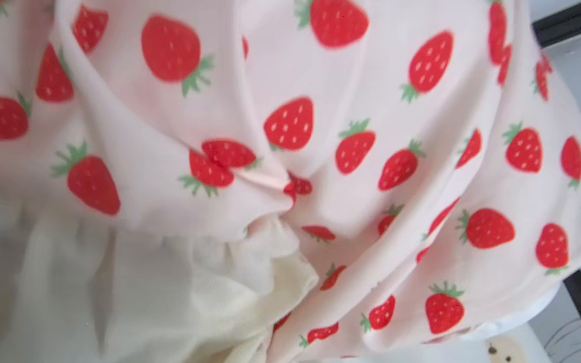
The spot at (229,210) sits 4.7 inches from the camera.
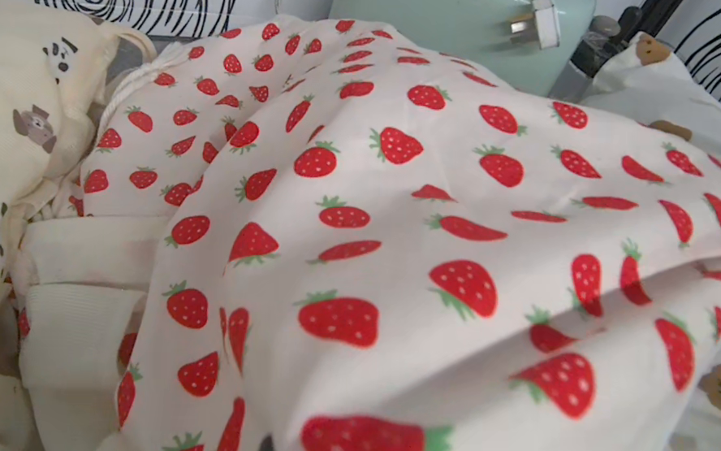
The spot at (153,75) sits 13.1 inches from the camera.
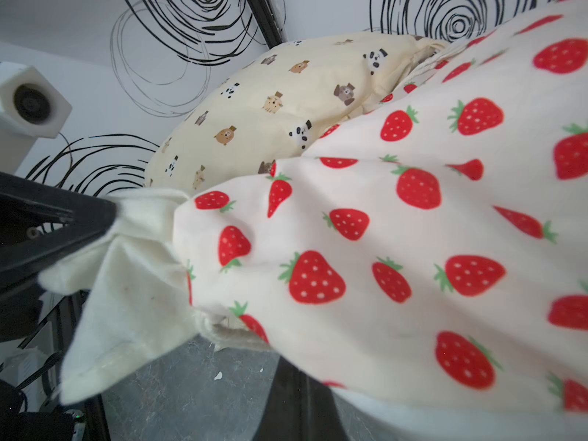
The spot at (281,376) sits 3.0 inches from the camera.
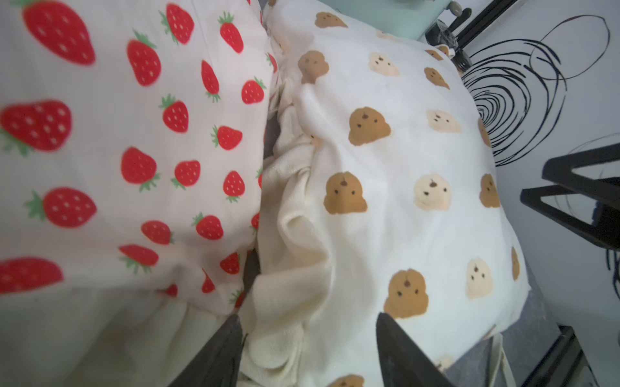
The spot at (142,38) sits 3.8 inches from the camera.
